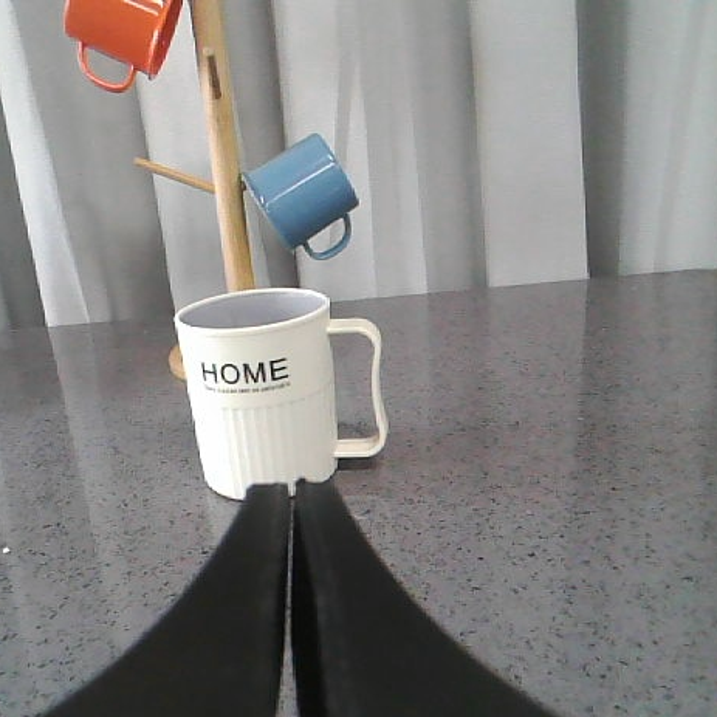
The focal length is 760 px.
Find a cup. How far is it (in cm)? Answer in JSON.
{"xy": [301, 189], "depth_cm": 56.9}
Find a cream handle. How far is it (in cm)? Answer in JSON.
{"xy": [349, 448], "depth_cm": 41.9}
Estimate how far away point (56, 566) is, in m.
0.361
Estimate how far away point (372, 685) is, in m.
0.064
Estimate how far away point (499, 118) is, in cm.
69.9
